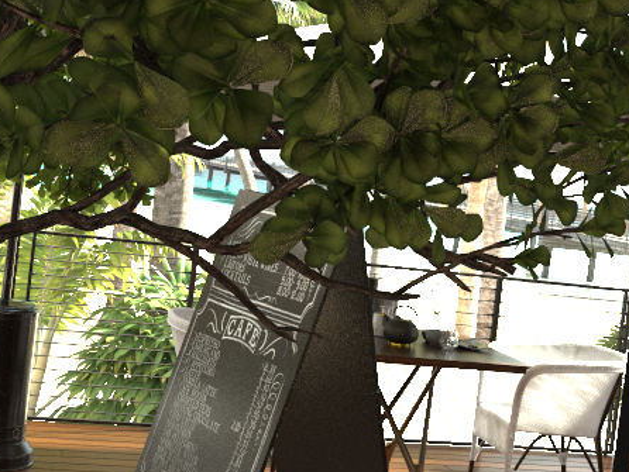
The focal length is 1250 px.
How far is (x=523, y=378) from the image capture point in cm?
561

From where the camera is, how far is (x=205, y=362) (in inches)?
164

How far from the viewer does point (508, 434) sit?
5.66 meters

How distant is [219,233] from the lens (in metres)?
1.17

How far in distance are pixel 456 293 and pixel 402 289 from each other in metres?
41.6

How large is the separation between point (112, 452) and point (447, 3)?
18.9 ft

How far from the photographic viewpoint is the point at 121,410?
1128 centimetres

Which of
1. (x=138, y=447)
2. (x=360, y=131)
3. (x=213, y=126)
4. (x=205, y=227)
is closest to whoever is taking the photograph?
(x=213, y=126)

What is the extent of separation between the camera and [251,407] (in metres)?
3.82

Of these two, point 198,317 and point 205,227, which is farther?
point 205,227

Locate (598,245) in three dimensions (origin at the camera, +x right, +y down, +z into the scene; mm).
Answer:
(11700, 403, 51275)

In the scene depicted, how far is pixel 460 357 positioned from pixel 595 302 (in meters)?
41.4

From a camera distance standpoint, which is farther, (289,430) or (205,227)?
(205,227)

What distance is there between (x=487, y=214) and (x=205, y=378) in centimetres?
2044

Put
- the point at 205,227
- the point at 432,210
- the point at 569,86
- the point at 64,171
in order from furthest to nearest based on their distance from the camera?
1. the point at 205,227
2. the point at 64,171
3. the point at 569,86
4. the point at 432,210

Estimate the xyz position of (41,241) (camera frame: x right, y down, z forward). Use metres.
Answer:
(-2.66, 0.05, 12.28)

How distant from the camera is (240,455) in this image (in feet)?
12.4

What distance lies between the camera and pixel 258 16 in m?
0.43

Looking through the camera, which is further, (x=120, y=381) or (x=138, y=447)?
(x=120, y=381)

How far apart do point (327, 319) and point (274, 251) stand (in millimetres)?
3417

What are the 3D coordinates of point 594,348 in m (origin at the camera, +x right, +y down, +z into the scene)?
(1.38, 0.55, 6.14)

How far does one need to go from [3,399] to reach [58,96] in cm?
525

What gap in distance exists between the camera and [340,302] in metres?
3.93
